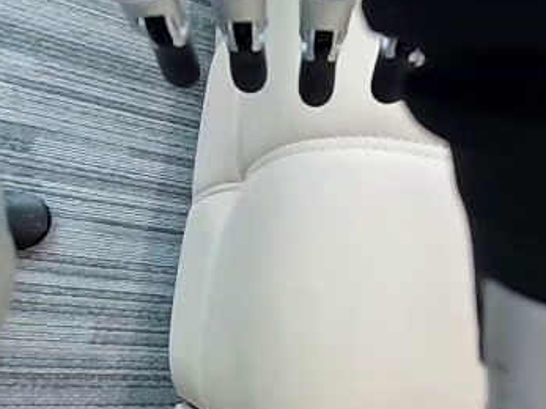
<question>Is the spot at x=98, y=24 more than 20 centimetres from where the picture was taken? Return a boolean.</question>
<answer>True</answer>
